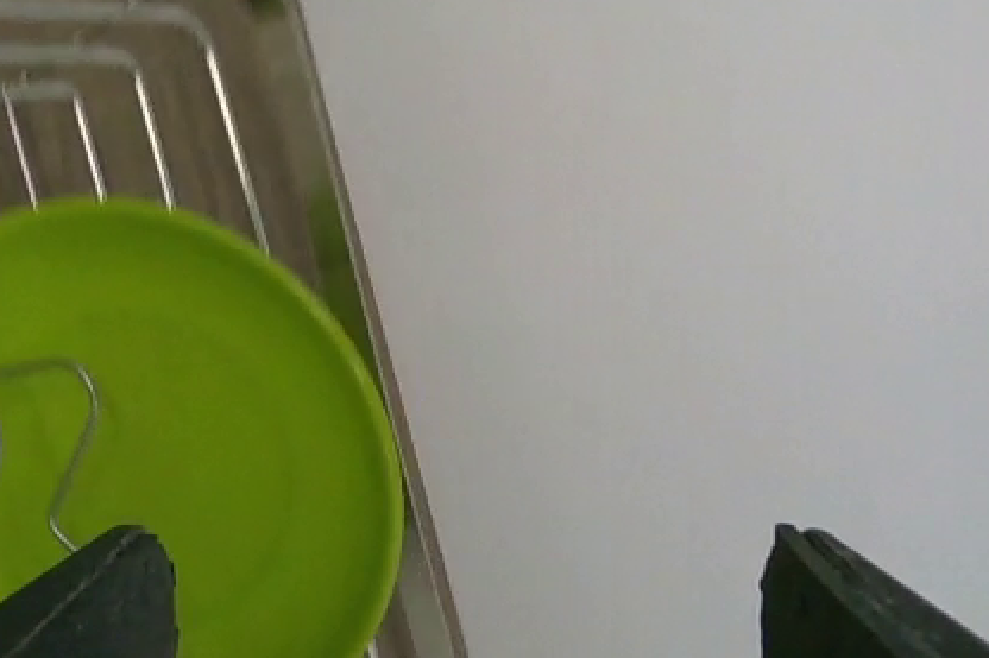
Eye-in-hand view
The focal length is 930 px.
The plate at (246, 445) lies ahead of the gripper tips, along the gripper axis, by 12.4 centimetres.
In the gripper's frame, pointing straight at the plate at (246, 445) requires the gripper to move down.
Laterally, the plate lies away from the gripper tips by 5.7 centimetres left.
